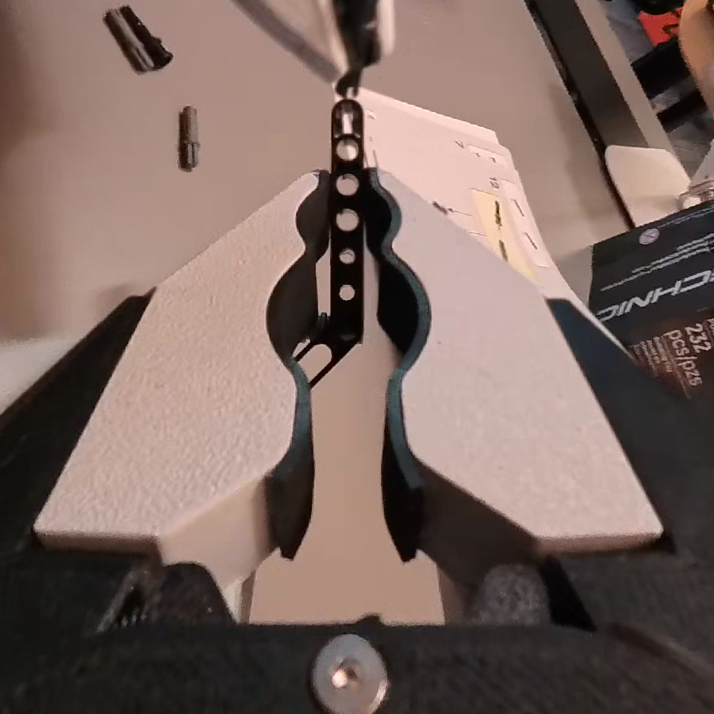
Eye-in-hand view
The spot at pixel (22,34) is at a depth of 179 mm.
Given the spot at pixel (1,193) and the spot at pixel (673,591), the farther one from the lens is the spot at pixel (1,193).
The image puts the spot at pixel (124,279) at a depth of 182 mm.
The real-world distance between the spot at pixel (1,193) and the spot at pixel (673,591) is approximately 173 mm.
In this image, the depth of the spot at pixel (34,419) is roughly 78 mm.
